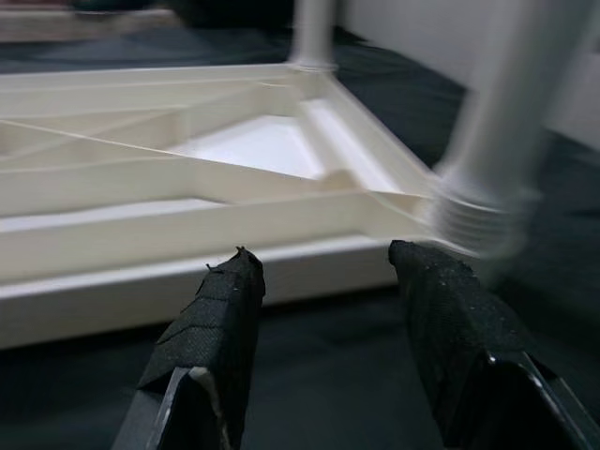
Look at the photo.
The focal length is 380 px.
> Which one's nearer, the point at 121,15 or the point at 324,340?
point at 324,340
> Which one's nearer, the point at 392,153 or the point at 412,231?
point at 412,231
> Which one's nearer, the point at 168,196 or the point at 303,339?
point at 303,339
> Range to the point at 363,141? Answer in cm. A rough figure will do.
34
> How far from the point at 392,153 is the point at 121,15? Answer in cm. A rough figure will do.
91
> Measure the straight-line distance from the point at 324,340 to the point at 363,141. Answer in cm. A rough figure will do.
21
> how far apart the point at 412,231 and the point at 168,196
Answer in cm. A rough figure will do.
16
